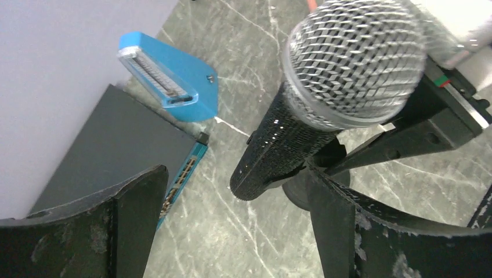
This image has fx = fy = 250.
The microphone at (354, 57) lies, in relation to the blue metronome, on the right side of it in the image.
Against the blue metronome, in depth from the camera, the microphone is closer.
